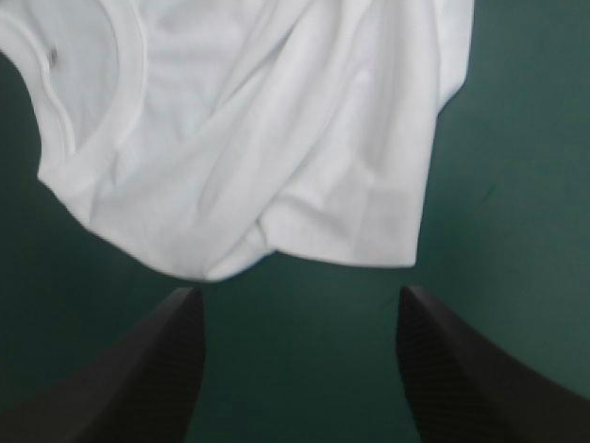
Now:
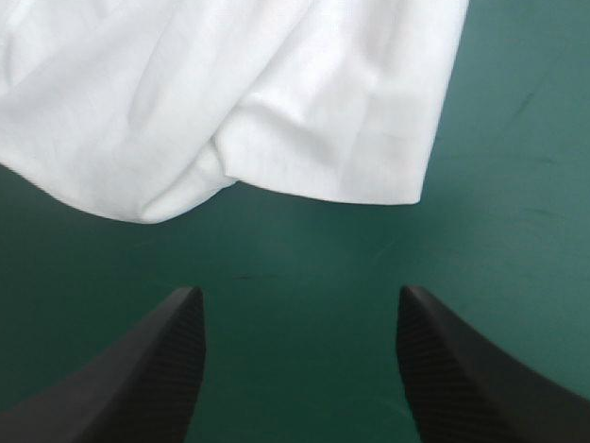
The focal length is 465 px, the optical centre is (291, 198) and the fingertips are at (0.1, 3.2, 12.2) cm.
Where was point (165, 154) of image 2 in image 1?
[224, 231]
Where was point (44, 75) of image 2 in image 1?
[139, 178]
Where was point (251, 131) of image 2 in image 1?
[285, 215]
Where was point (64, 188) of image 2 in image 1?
[151, 255]
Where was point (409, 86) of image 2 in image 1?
[398, 182]
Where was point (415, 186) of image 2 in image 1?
[410, 253]
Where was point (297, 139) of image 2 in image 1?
[319, 220]
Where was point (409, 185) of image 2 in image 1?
[405, 252]
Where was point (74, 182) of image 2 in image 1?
[158, 251]
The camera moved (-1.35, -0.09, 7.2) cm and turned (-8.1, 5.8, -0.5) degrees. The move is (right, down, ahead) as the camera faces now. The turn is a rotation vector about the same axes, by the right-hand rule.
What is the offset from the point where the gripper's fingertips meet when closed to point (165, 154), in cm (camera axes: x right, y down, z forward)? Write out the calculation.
Same point in image 1: (224, 231)
Lens distortion: small
Without the rotation = (224, 231) rotated by (8.1, -5.8, 0.5) degrees = (175, 164)
Shift in x = 175 - 165 = 10 px
Pixels from centre = 175 - 291 = -116 px
Depth = (focal length · move right - pixels from centre · move ahead) / shift = (465 · (-1.35) - (-116) · 7.2) / 10 = (-627.75 - (-835.2)) / 10 = 207.45 / 10 = 20.7 cm
Right of the camera = (x - centre x) · depth / focal length = (165 - 291) · 20.7 / 465 = -5.6 cm
Down from the camera = (y - centre y) · depth / focal length = (154 - 198) · 20.7 / 465 = -2.0 cm
From the fingertips = (right, down, depth) - fingertips = (-5.6, -2.0, 20.7) - (0.1, 3.2, 12.2) = (-5.7, -5.2, 8.5) cm
Would closing now pinch that exact spot? no
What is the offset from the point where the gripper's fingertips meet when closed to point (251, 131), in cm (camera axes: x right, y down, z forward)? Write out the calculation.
Same point in image 1: (285, 215)
Lens distortion: small, but the parallax is too slight for a reliable depth
Estimated depth ≈ 20.5 cm
Right of the camera = (x - centre x) · depth / focal length = (251 - 291) · 20.5 / 465 = -1.8 cm
Down from the camera = (y - centre y) · depth / focal length = (131 - 198) · 20.5 / 465 = -3.0 cm
From the fingertips = (right, down, depth) - fingertips = (-1.8, -3.0, 20.5) - (0.1, 3.2, 12.2) = (-1.9, -6.2, 8.3) cm
Would closing now pinch that exact spot? no
